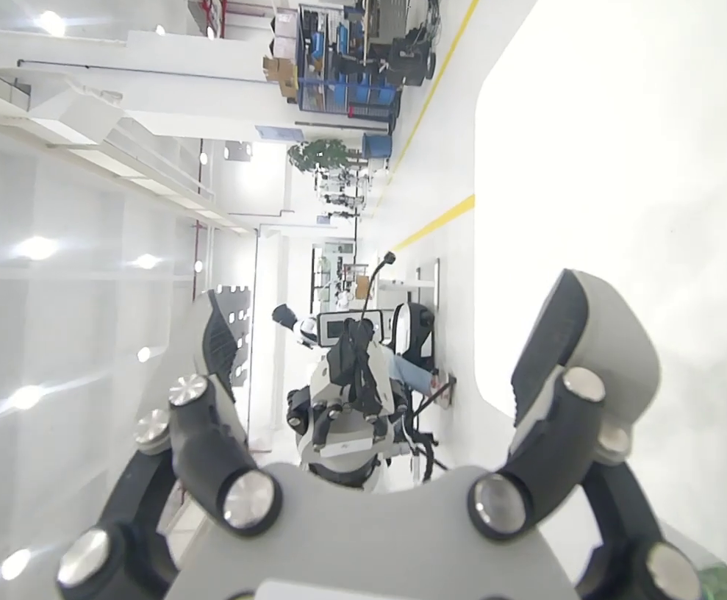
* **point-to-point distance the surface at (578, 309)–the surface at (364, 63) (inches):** 178.7
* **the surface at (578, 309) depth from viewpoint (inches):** 3.2
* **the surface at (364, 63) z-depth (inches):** 142.7
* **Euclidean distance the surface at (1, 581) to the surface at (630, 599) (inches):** 253.7
